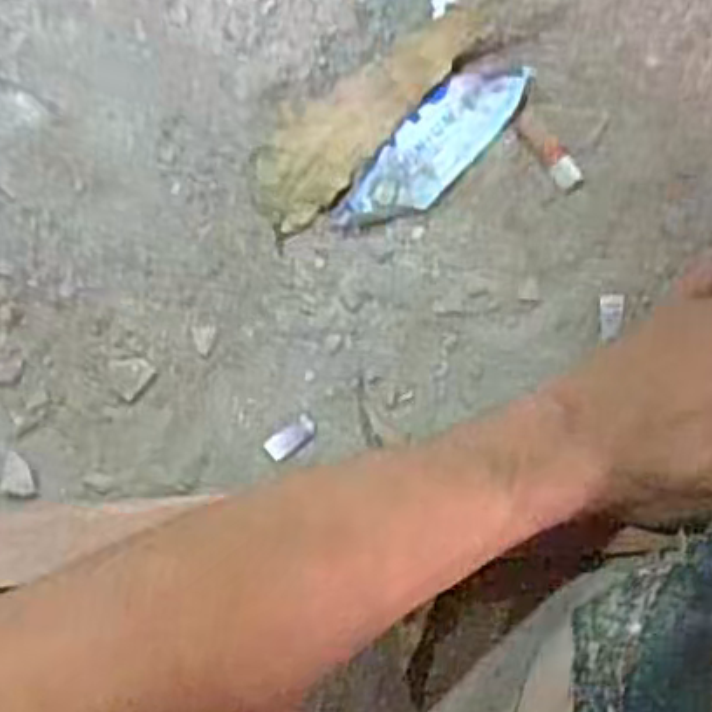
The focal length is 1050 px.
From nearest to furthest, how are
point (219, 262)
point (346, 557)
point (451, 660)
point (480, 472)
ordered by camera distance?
point (346, 557)
point (480, 472)
point (451, 660)
point (219, 262)

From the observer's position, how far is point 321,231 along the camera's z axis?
0.505 meters

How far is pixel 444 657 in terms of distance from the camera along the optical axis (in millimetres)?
460

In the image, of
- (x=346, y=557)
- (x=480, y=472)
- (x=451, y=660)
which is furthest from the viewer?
(x=451, y=660)

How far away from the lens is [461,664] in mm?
460

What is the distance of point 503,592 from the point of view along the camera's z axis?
0.459m

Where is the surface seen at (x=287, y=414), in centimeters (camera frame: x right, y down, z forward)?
(-3.1, 2.8, 49.2)

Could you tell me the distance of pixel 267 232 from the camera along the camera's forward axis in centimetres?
50.7

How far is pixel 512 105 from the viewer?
0.495 metres

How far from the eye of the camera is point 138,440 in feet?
1.640

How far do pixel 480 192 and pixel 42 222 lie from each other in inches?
8.04

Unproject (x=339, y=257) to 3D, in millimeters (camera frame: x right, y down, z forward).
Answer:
(-6, -42, 503)

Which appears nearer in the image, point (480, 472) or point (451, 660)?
point (480, 472)

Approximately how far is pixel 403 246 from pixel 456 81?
0.247 ft

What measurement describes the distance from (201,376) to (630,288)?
200 millimetres

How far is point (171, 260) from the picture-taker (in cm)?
51.2

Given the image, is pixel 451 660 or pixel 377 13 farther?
pixel 377 13

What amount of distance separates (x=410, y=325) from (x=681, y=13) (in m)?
0.184

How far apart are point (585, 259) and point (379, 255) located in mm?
94

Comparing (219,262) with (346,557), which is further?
(219,262)

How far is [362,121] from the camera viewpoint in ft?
1.661

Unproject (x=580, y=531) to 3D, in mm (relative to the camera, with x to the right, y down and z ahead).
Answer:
(99, 77, 453)

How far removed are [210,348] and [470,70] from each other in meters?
0.170
